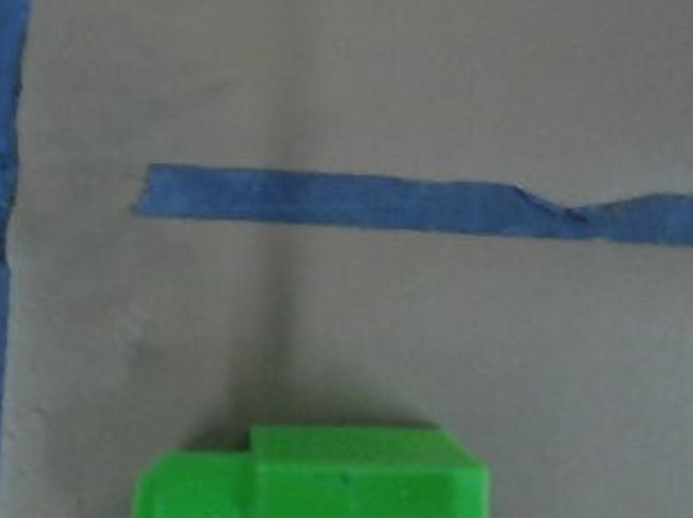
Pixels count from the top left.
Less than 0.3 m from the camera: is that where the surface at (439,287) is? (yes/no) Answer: yes
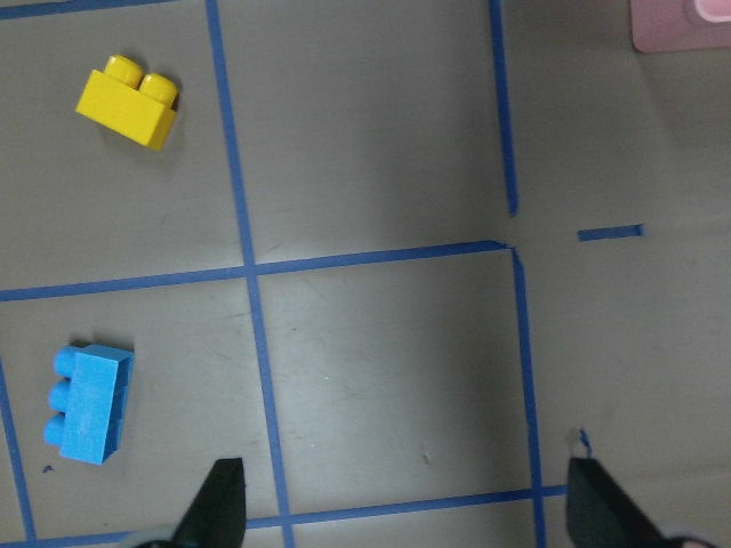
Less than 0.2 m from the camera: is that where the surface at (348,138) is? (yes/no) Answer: no
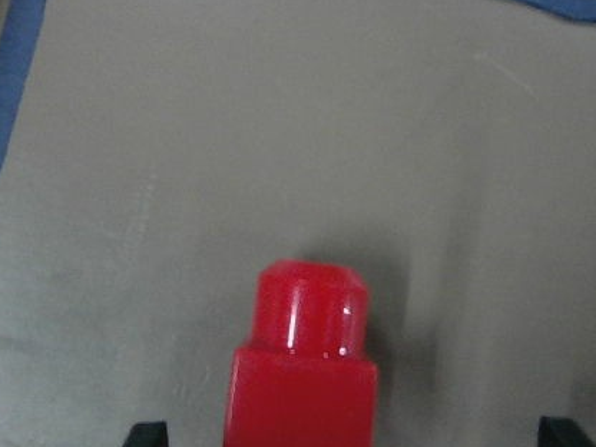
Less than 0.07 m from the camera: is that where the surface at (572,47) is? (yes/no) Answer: no
